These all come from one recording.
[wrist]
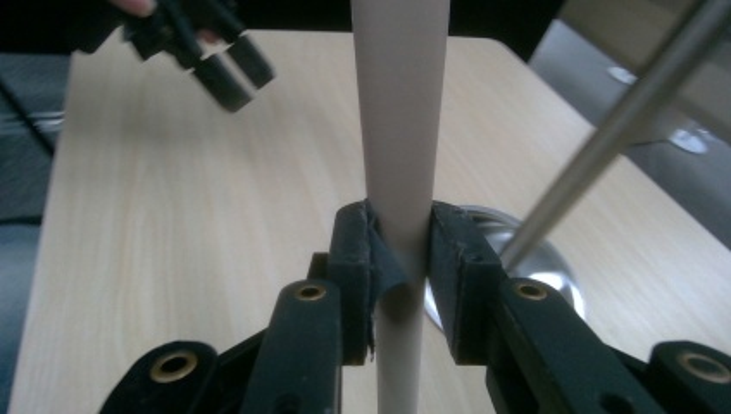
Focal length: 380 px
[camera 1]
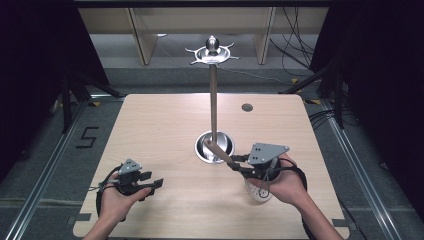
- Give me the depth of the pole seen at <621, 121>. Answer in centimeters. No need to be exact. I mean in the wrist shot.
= 19
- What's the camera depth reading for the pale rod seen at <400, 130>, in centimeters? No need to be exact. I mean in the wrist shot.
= 8
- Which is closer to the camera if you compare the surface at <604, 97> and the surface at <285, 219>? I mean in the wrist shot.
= surface at <285, 219>
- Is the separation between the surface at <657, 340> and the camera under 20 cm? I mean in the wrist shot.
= no
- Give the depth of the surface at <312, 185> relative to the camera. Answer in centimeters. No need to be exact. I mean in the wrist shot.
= 33
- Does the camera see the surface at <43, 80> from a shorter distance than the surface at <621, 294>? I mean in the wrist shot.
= no
